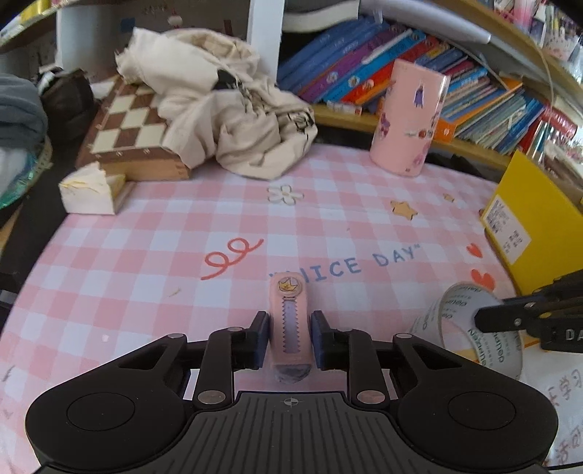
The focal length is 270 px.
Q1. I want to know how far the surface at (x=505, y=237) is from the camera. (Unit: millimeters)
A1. 269mm

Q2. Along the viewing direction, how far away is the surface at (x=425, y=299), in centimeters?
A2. 21.4cm

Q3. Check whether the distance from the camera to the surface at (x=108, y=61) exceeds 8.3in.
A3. yep

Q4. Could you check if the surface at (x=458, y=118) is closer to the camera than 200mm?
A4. nope

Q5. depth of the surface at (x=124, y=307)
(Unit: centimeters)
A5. 17.4cm

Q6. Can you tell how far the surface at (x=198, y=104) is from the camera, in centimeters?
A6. 23.3cm

